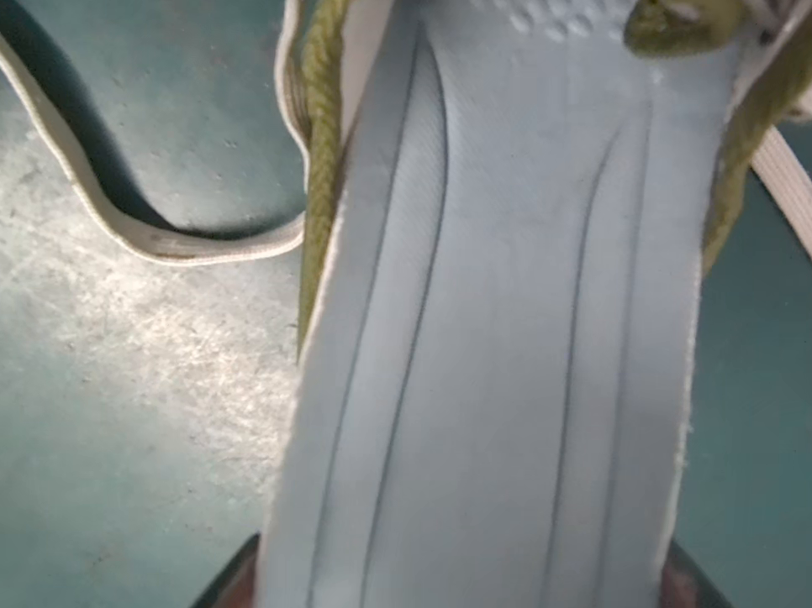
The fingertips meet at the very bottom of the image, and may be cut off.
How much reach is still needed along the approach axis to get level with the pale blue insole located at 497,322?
About 0.4 inches
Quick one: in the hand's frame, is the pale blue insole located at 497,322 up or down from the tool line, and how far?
1.6 inches up
